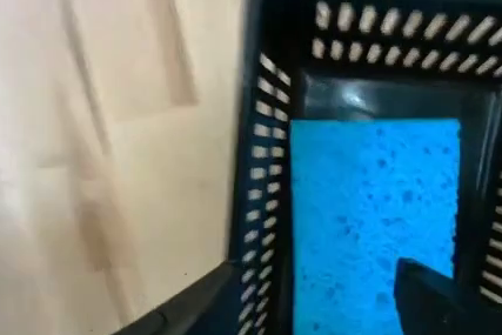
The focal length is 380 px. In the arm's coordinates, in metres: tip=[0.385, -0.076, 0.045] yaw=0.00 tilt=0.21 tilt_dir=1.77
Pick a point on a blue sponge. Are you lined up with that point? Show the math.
Blue sponge: at (376, 239)
Where the gripper would land: (315, 243)
Offset right in the picture ≈ 0.024 m
Offset up in the picture ≈ 0.001 m
Picture right, in the arm's axes = (cos(yaw), sin(yaw)) = (cos(0.00), sin(0.00)) = (1.000, 0.000)
Picture up, in the arm's axes = (-sin(yaw), cos(yaw)) = (0.000, 1.000)
Move = offset right * picture right + offset up * picture up = 0.024 * (1.000, 0.000) + 0.001 * (0.000, 1.000) = (0.024, 0.001) m
Target = tip + move = (0.385, -0.076) + (0.024, 0.001) = (0.409, -0.075) m
Length of the move = sqrt(0.024^2 + 0.001^2) = 0.024 m
Lined up (within 0.02 m)? 0.024 >= 0.02, so no
